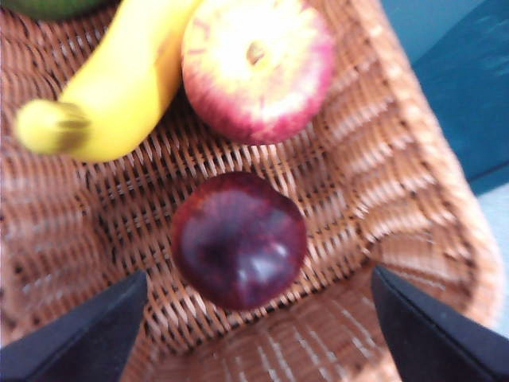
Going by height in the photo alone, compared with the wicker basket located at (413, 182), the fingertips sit lower.
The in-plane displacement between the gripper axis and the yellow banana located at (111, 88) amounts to 0.060 m left and 0.059 m up.
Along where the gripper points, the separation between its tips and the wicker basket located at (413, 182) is 0.055 m.
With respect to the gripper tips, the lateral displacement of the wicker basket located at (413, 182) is 0.071 m right.
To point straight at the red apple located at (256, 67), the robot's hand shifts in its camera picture up.
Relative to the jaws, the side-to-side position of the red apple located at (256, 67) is 0.003 m left.
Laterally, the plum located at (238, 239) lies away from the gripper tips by 0.010 m left.
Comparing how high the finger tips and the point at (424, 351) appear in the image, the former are higher.
